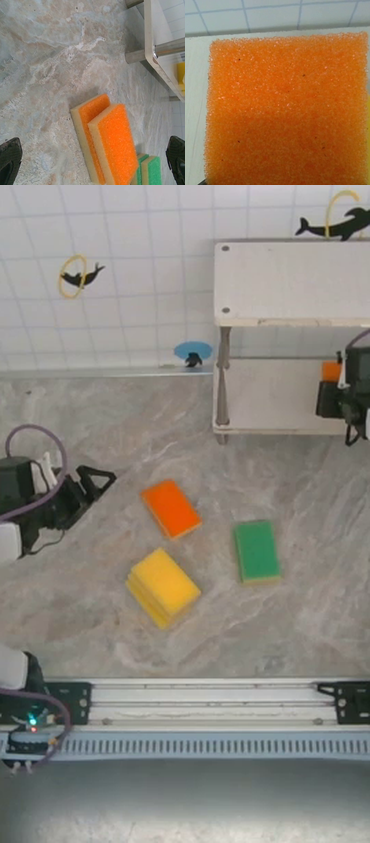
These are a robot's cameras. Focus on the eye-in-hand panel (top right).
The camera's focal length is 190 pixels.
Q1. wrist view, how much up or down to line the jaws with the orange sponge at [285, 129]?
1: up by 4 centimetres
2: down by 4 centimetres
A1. 1

